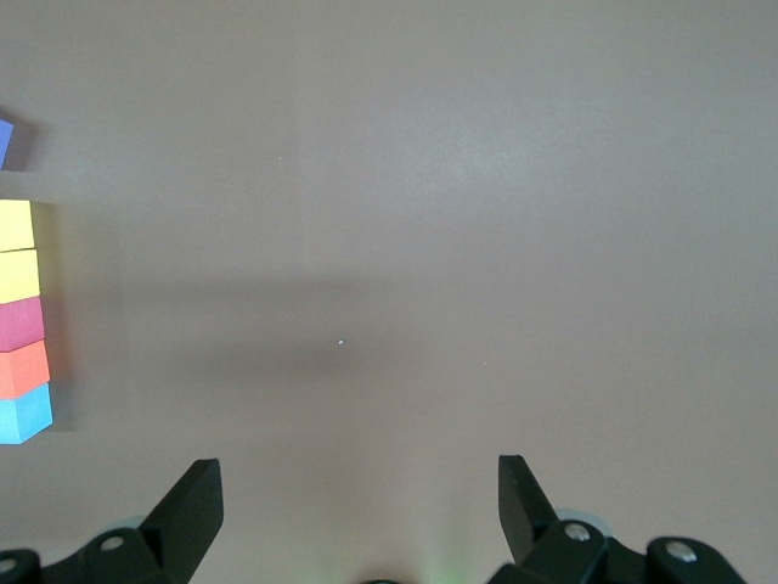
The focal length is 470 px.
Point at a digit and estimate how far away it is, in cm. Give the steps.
Location: (23, 324)
Edges: (18, 301), (23, 347)
Size in pixels = sqrt((23 - 18)^2 + (347 - 301)^2) = 46 px
Physical size ≈ 5.9 cm
Depth = focal length * physical size / size in pixels = 470 * 5.9 / 46 = 60.3 cm
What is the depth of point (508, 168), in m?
0.588
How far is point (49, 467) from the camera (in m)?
0.665
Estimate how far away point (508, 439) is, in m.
0.654
